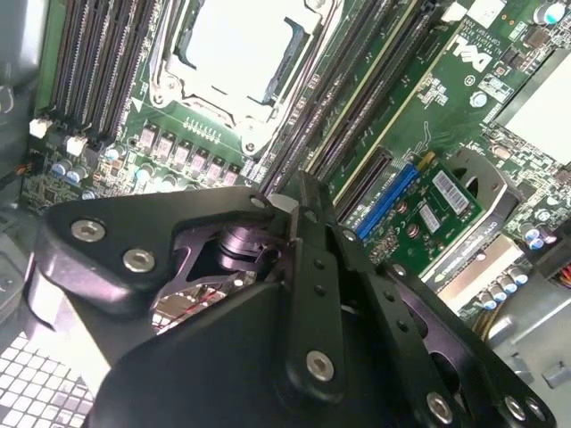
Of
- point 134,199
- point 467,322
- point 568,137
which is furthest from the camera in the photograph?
point 467,322

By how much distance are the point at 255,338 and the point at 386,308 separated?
1.51 inches

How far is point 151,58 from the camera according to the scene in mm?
181

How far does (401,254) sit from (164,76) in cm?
15.1

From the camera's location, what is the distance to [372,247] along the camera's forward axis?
0.666 ft

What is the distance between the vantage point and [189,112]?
7.69 inches

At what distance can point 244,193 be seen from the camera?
4.74 inches

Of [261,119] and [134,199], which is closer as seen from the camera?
[134,199]

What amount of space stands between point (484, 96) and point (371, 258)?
10.2cm

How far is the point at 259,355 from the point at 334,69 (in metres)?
0.152

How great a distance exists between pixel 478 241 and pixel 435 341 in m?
0.060

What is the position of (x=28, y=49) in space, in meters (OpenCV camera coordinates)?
(-0.132, -0.083, 0.180)

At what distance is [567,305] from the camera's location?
212mm

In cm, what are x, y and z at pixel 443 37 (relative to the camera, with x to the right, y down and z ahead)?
(6.8, -7.4, 14.9)

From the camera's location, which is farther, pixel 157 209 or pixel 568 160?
pixel 568 160

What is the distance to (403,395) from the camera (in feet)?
0.222

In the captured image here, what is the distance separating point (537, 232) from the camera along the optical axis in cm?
21.2

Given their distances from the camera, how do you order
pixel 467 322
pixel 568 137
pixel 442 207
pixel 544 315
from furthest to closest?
pixel 467 322, pixel 544 315, pixel 568 137, pixel 442 207

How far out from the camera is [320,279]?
3.59 inches

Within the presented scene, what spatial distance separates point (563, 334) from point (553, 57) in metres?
0.157

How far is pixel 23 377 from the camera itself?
335 mm

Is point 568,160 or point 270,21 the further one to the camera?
point 568,160

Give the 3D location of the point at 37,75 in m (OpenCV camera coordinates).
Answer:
(-0.133, -0.074, 0.189)
